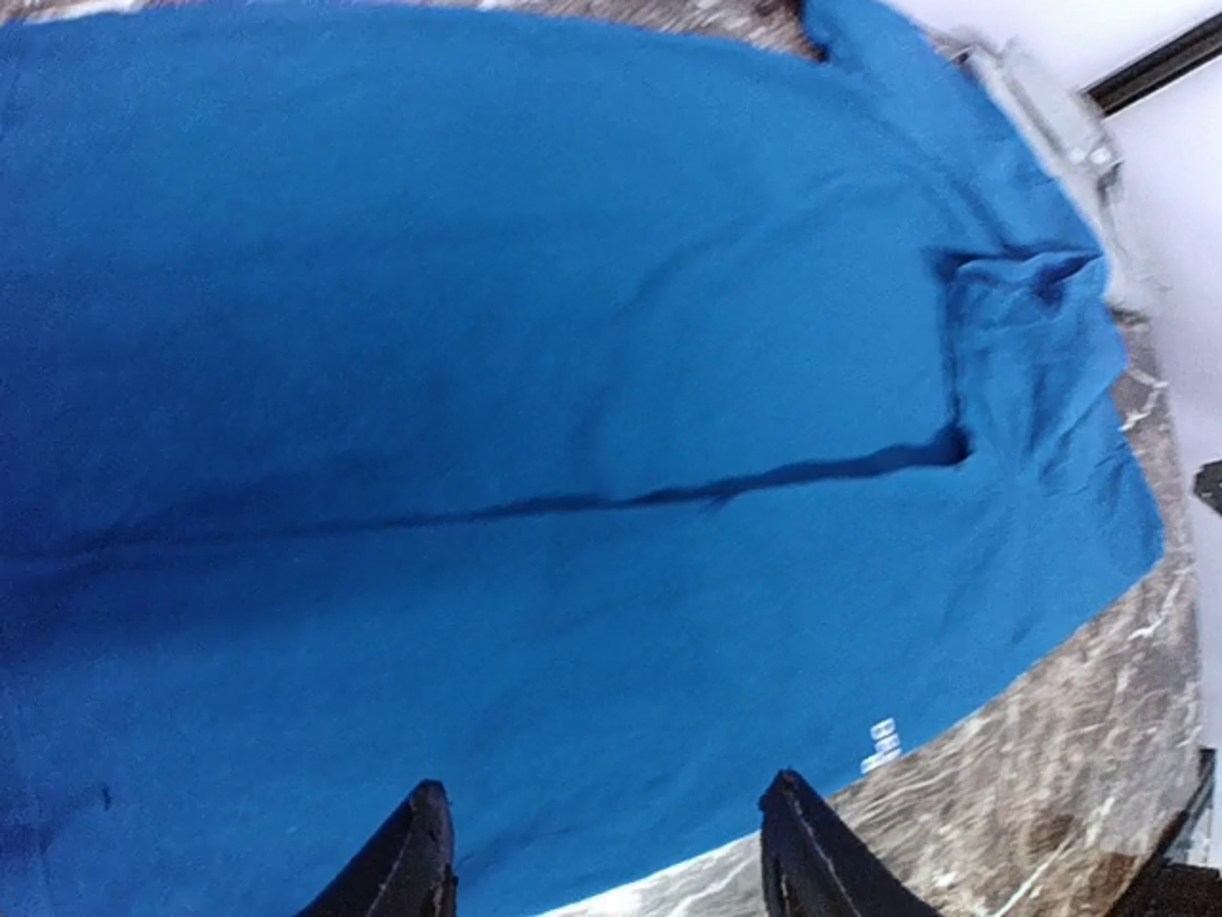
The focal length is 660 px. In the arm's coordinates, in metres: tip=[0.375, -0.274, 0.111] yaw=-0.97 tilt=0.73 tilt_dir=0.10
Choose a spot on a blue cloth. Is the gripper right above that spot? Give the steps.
Blue cloth: at (569, 421)
Where the gripper would land: (476, 710)
Gap right in the image ≈ 0.030 m
Gap up in the image ≈ 0.090 m
Image right, in the arm's axes = (cos(yaw), sin(yaw)) = (cos(-0.97), sin(-0.97)) = (0.565, -0.825)
Image up, in the arm's axes = (-sin(yaw), cos(yaw)) = (0.825, 0.565)
Move = gap right * image right + gap up * image up = 0.030 * (0.565, -0.825) + 0.090 * (0.825, 0.565) = (0.091, 0.026) m
New position = tip + move = (0.375, -0.274) + (0.091, 0.026) = (0.466, -0.248) m
Length of the move = sqrt(0.091^2 + 0.026^2) = 0.095 m
Lined up (within 0.02 m)? 0.095 >= 0.02, so no
